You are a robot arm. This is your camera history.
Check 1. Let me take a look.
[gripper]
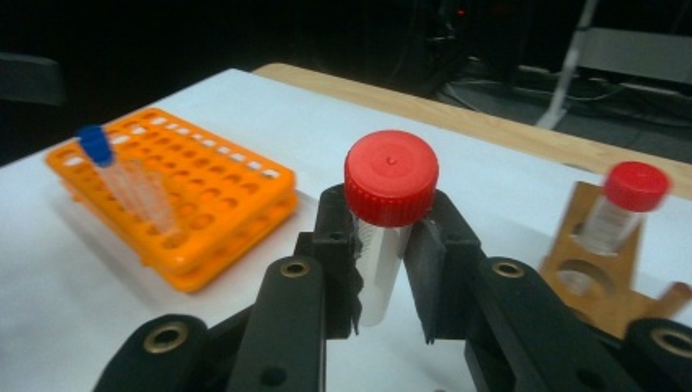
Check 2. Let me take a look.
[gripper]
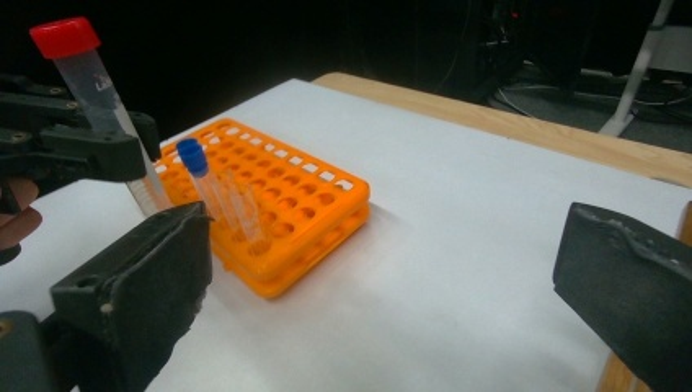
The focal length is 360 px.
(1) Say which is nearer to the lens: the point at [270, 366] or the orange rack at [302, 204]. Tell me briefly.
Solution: The nearer one is the point at [270, 366].
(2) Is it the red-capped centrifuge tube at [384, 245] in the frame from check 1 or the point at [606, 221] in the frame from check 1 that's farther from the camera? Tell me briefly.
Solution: The farther one is the point at [606, 221] in the frame from check 1.
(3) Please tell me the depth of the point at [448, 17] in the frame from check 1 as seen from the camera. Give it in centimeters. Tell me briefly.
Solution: The point at [448, 17] in the frame from check 1 sits about 179.3 centimeters away.
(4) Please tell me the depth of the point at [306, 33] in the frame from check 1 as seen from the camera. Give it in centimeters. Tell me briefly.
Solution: Somewhere near 159.8 centimeters.
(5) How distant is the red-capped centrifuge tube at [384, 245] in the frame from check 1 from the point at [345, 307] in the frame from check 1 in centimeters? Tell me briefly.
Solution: roughly 1.6 centimeters
